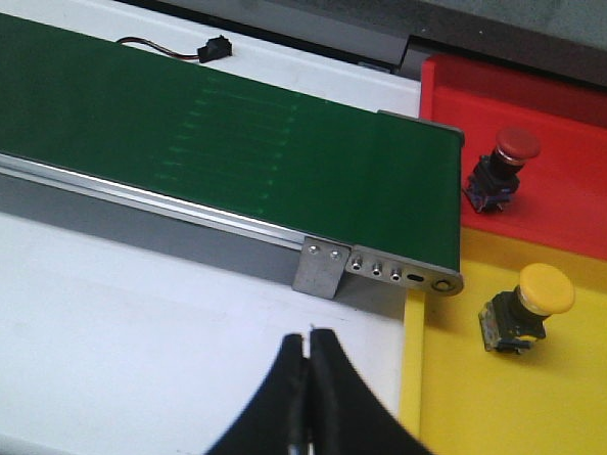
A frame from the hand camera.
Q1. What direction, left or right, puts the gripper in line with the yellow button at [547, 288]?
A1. right

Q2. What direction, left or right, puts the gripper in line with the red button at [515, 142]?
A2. right

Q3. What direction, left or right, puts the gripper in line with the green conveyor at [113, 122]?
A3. left

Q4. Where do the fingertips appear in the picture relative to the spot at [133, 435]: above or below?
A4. above

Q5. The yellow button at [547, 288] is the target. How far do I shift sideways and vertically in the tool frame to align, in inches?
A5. 6 in to the right, 3 in down

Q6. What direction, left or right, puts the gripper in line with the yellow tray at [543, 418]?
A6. right

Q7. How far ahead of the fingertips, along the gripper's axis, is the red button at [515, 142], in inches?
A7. 13 in

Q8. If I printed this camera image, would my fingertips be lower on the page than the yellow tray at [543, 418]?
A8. no

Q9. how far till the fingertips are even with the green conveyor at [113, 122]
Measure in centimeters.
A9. 29 cm

